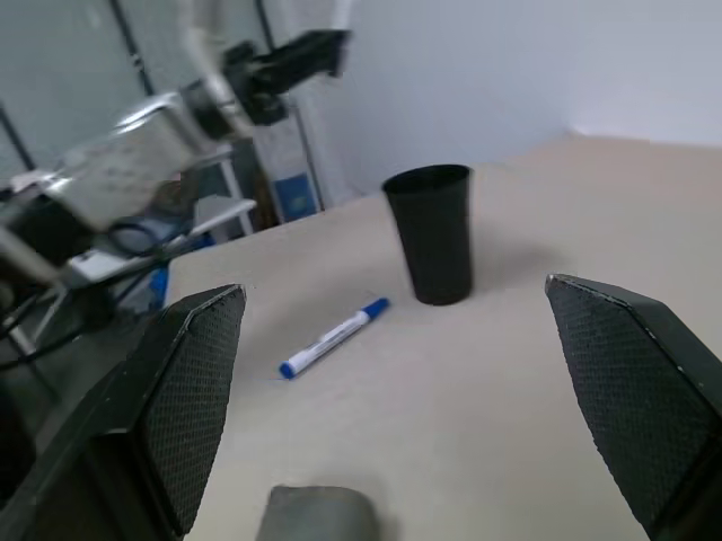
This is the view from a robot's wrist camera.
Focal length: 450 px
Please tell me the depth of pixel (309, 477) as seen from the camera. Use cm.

28 centimetres.

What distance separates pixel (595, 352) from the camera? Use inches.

3 inches.

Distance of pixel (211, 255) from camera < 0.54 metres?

Nope.

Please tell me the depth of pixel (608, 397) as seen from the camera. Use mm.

78 millimetres.

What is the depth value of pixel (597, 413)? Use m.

0.08 metres.

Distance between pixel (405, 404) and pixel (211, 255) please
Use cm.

49 centimetres.

